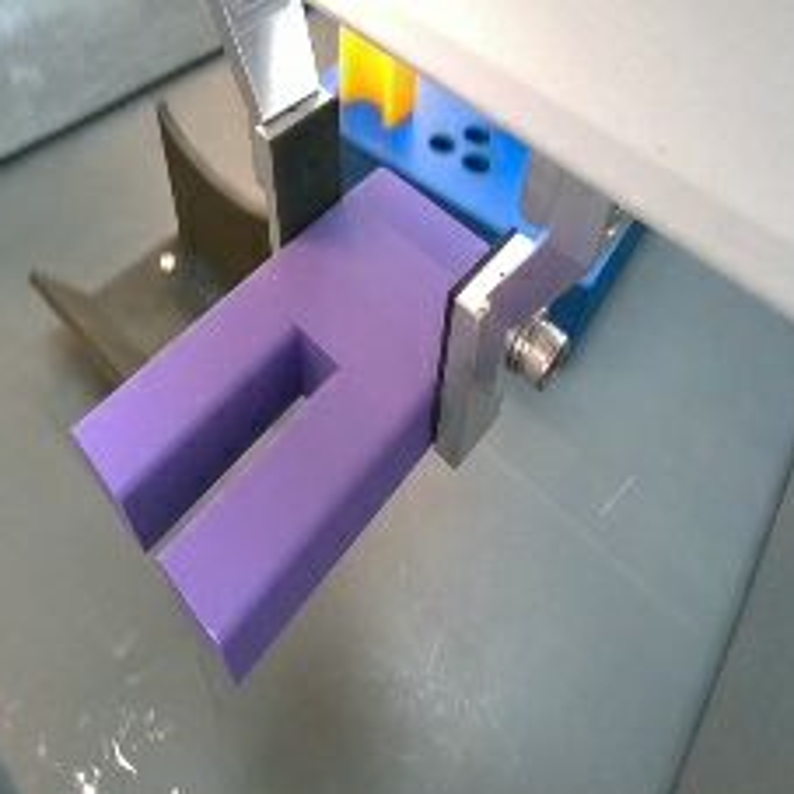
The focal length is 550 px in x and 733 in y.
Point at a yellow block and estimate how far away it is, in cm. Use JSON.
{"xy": [365, 71], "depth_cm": 37.4}
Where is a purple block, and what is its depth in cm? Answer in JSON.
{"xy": [348, 320], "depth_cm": 13.8}
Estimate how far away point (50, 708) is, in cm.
23.4
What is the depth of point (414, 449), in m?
0.13
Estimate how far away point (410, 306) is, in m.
0.14
